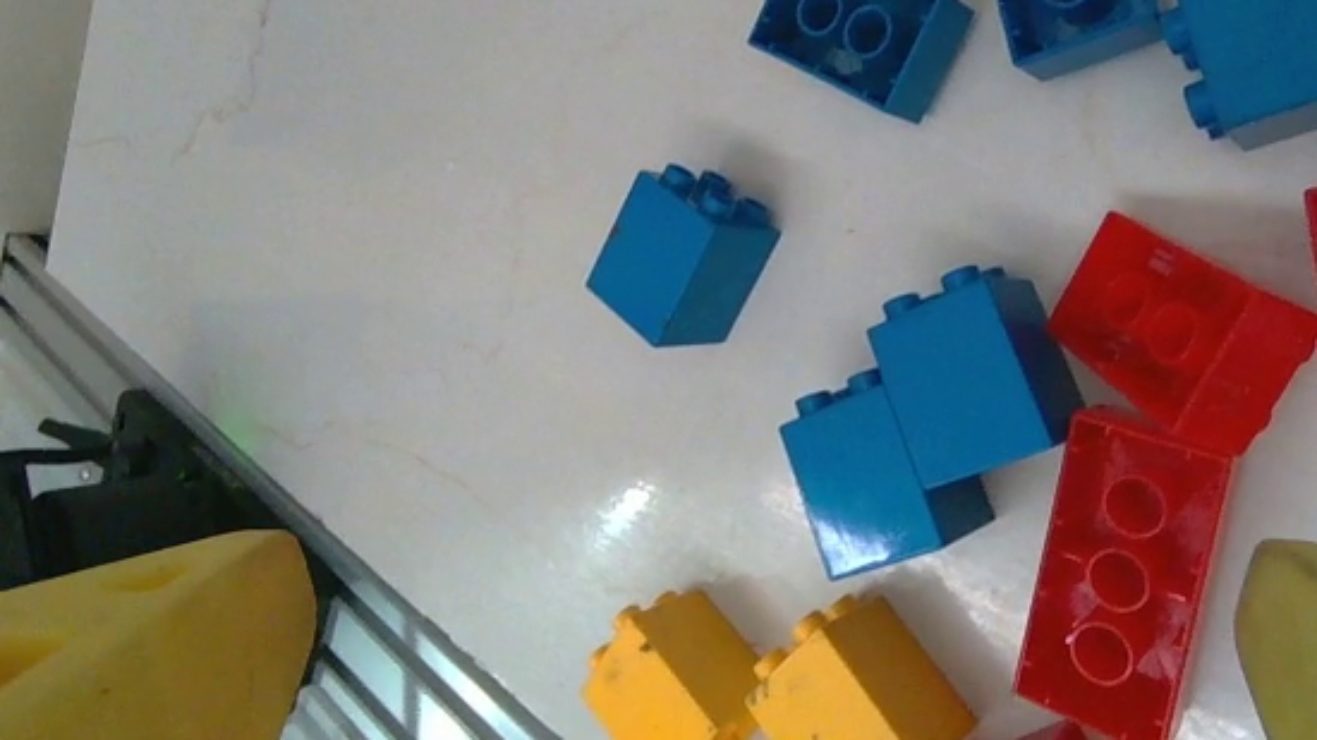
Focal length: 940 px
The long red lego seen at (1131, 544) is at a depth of 19 centimeters.
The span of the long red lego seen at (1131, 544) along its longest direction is 6 centimeters.
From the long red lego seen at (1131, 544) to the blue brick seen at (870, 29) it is 13 centimeters.
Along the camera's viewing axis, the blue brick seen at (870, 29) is 24 centimeters out.
